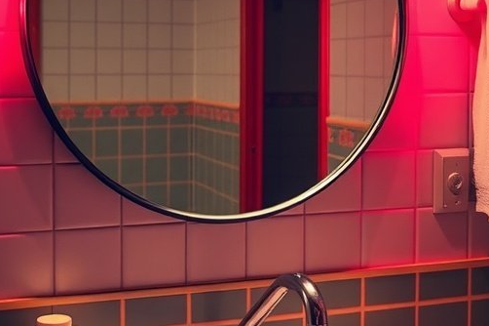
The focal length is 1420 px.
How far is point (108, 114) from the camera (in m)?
1.68
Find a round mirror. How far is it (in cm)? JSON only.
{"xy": [213, 14], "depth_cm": 173.0}
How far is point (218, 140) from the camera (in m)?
1.73
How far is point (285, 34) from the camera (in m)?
1.78
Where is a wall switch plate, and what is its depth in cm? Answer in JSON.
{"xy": [451, 181], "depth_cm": 186.6}
